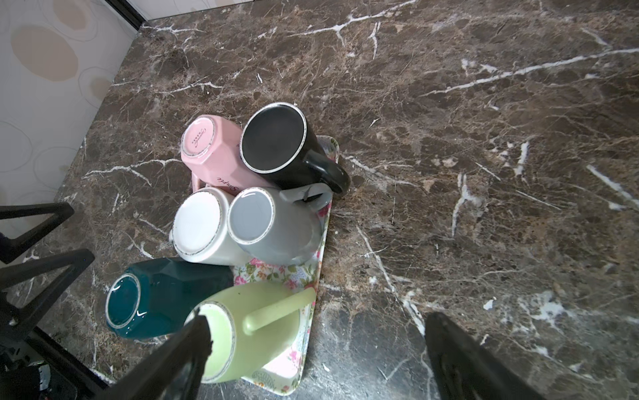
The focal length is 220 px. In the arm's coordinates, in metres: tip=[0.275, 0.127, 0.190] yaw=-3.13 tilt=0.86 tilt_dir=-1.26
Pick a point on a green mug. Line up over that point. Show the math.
Green mug: pixel (249, 329)
Where the gripper would land: (367, 298)
Offset right in the image ≈ -0.086 m
Offset up in the image ≈ -0.018 m
Image right, in the arm's axes = (cos(yaw), sin(yaw)) = (cos(-3.13), sin(-3.13)) = (-1.000, -0.012)
Image up, in the arm's axes = (-sin(yaw), cos(yaw)) = (0.012, -1.000)
Move = offset right × image right + offset up × image up = -0.086 × (-1.000, -0.012) + (-0.018) × (0.012, -1.000) = (0.086, 0.019) m
Goal = tip + move = (0.275, 0.127) + (0.086, 0.019) = (0.361, 0.146) m
Length of the move = √(0.086² + 0.019²) = 0.088 m
Lined up before moving (within 0.02 m)? 0.088 ≥ 0.02, so no
